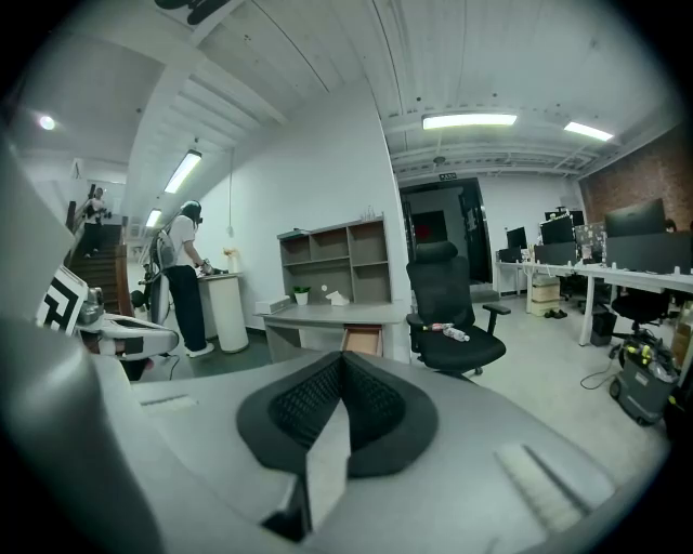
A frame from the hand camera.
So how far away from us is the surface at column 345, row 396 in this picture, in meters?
0.097 meters
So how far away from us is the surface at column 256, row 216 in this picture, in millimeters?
1596 millimeters
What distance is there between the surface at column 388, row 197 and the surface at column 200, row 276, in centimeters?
181.5 centimeters
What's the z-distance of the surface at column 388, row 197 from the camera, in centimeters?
107.8 centimeters
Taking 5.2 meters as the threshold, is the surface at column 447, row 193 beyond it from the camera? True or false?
false
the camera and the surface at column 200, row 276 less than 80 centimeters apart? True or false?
false
